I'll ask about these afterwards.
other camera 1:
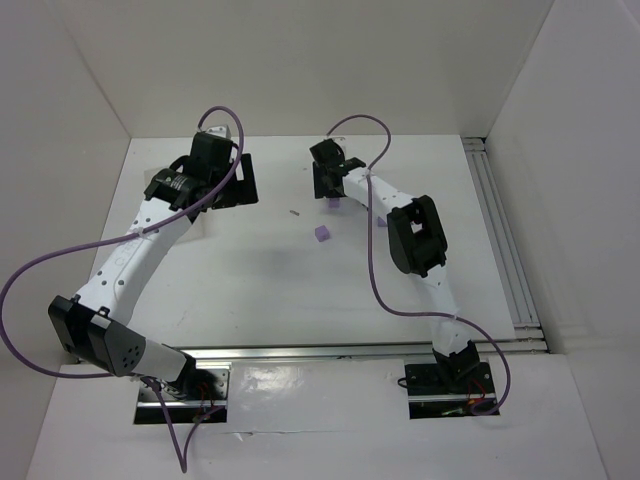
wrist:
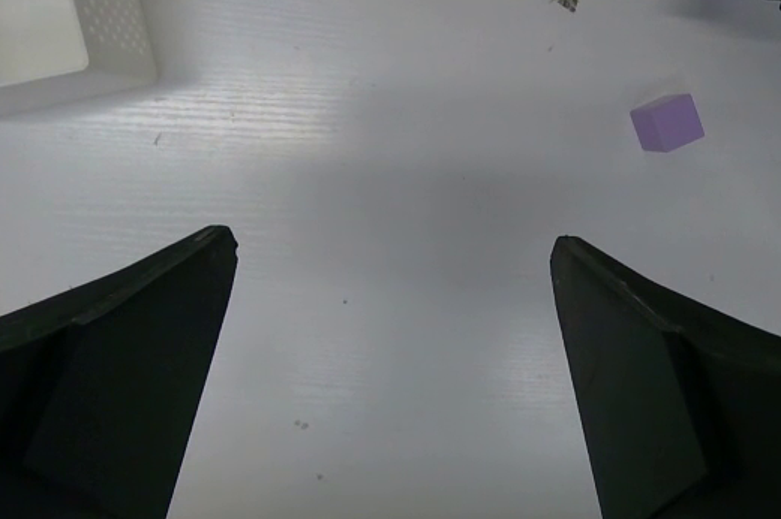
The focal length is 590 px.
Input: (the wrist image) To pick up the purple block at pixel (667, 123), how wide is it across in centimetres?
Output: About 4.1 centimetres.
